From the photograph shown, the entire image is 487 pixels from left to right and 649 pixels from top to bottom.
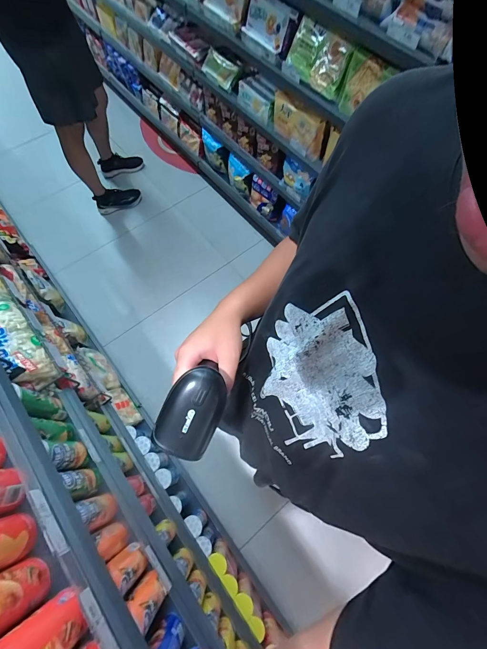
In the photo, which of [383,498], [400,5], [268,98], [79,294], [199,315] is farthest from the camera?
[199,315]

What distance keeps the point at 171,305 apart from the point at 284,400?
146.7 centimetres

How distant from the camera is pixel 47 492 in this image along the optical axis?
1.711 feet

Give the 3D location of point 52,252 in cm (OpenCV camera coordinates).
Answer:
(-109.7, -41.5, 174.1)

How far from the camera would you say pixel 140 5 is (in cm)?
180.3

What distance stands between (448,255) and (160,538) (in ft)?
3.26

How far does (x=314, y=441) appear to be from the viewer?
1.127 ft

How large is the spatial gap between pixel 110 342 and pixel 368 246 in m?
1.57

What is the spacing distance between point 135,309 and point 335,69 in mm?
1388

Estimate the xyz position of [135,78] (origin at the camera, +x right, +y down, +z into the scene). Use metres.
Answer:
(-0.790, -1.791, 2.208)

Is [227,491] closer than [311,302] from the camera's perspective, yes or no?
No

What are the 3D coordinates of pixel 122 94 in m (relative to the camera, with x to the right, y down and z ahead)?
(-0.888, -1.694, 2.227)

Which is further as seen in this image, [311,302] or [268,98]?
[268,98]

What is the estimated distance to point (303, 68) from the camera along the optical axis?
1.08 meters

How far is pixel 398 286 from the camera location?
229mm

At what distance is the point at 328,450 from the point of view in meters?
0.32

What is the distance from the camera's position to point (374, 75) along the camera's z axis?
924mm

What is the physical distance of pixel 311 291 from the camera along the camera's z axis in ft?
1.01

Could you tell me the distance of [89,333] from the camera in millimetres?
1534

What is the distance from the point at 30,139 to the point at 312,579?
9.678ft

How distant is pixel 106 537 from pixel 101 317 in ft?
3.94

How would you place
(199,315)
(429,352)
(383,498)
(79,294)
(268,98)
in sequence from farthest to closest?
(199,315) > (79,294) > (268,98) > (383,498) > (429,352)
